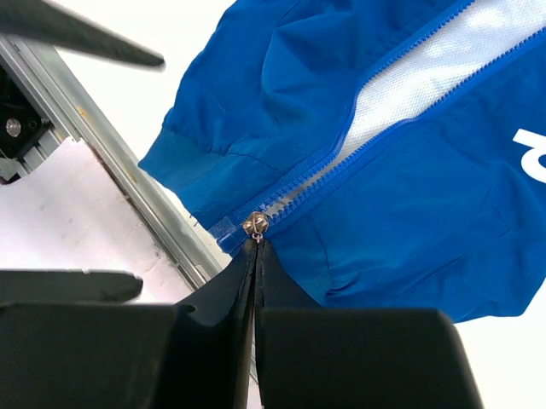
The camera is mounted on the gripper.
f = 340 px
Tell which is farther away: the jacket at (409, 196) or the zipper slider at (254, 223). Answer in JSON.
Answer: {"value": "jacket"}
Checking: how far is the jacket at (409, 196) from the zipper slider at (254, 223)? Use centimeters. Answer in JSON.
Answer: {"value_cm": 17.0}
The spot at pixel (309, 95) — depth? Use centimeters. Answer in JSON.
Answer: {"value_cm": 22.9}
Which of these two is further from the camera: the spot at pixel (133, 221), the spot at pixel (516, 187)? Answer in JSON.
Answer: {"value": "spot at pixel (133, 221)"}
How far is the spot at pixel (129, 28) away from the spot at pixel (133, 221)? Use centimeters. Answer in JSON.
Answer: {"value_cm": 20.2}
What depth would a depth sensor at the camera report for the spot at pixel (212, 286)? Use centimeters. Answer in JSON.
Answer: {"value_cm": 9.1}
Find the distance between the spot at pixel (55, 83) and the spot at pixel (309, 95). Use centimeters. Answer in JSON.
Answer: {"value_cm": 30.5}
